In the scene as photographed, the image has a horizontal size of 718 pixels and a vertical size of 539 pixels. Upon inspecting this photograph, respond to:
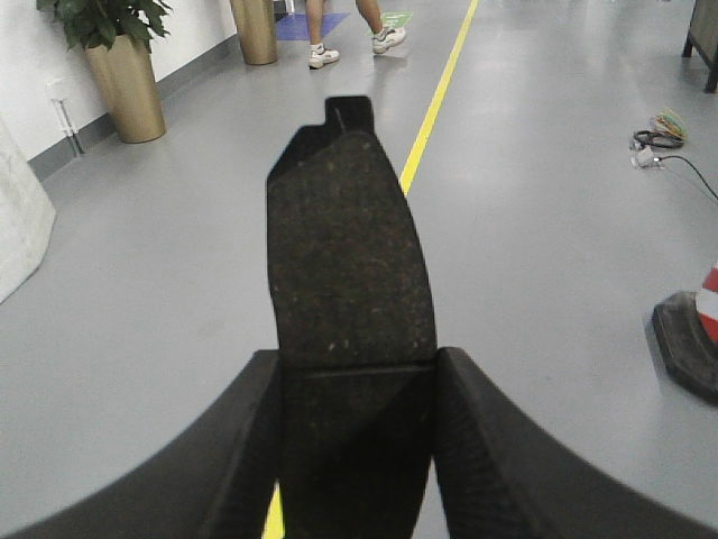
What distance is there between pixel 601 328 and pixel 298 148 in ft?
5.303

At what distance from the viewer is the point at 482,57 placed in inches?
143.57

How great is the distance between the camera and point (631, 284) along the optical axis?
1704 millimetres

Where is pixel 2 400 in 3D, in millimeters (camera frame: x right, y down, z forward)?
(-953, 400, 1495)

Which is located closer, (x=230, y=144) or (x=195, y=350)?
(x=195, y=350)

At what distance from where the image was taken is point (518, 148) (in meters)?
2.520

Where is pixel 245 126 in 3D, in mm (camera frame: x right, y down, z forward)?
(-607, -674, 2982)

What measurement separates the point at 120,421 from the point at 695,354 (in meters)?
1.441

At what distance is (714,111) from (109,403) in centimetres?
288.8

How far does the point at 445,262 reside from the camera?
1.863 meters

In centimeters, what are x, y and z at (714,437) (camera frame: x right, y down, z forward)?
(80.3, 42.0, 125.6)

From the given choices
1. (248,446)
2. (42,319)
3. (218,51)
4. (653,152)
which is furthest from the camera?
(218,51)

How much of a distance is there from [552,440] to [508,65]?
3691mm

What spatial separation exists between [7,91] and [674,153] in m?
2.872

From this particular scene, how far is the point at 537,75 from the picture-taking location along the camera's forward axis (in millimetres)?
3277

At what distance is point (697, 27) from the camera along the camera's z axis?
3179 mm

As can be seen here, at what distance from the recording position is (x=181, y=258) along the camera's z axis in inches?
78.19

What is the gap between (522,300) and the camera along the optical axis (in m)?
1.681

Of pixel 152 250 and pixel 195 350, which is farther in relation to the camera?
pixel 152 250

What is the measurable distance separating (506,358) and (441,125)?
1.607 m

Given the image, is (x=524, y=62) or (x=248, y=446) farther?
(x=524, y=62)

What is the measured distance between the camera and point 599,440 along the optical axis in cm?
127.1

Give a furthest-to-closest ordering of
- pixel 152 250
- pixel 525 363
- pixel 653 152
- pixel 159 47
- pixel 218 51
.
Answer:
pixel 218 51
pixel 159 47
pixel 653 152
pixel 152 250
pixel 525 363
